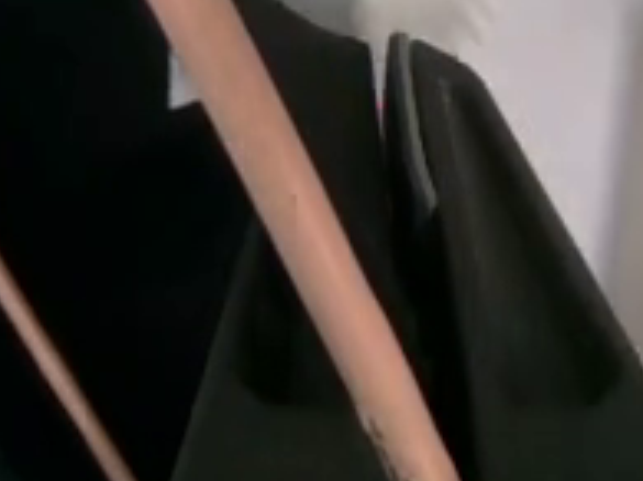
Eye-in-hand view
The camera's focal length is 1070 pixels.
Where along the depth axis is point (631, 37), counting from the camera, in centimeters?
About 170.4 cm.

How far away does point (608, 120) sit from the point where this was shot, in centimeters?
About 164.9 cm.

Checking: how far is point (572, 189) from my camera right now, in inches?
About 62.3 in.

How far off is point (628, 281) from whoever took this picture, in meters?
About 1.544 m.

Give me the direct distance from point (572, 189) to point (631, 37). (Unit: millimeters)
About 307 mm.

